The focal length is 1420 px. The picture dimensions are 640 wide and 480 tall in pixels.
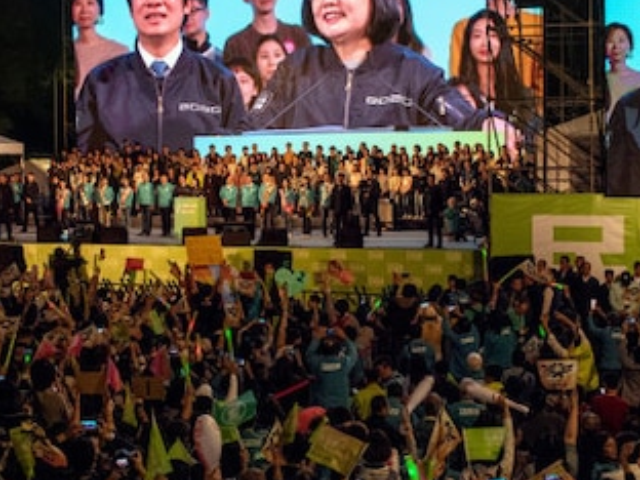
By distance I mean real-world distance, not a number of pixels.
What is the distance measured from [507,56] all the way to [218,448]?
16.1 m

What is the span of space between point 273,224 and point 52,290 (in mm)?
8598

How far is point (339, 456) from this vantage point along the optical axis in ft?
22.4

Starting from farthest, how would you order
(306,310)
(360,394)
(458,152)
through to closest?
(458,152)
(306,310)
(360,394)

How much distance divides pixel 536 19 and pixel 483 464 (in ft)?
52.2

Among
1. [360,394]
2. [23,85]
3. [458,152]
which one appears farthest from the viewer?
[23,85]

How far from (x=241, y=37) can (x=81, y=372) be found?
2242cm

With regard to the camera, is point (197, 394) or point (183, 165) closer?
point (197, 394)

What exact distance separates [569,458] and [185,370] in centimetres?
279

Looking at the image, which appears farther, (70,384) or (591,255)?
(591,255)

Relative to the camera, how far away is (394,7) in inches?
1206

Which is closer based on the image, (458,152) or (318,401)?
(318,401)

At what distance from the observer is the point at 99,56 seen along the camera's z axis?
32.2 metres

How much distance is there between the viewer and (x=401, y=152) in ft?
81.4

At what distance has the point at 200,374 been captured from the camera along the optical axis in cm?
1097

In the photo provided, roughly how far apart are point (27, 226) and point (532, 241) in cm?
1076

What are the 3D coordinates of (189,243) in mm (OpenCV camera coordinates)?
(-1487, 35, 16208)

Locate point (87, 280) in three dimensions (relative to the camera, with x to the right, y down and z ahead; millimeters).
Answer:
(-2889, 496, 17605)

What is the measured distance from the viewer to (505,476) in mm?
7749

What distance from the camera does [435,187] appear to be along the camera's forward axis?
21551 millimetres

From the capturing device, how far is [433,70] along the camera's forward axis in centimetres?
3030

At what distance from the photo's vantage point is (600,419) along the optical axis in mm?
9226

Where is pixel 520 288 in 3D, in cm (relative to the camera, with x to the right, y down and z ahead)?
(223, 54, 1594)
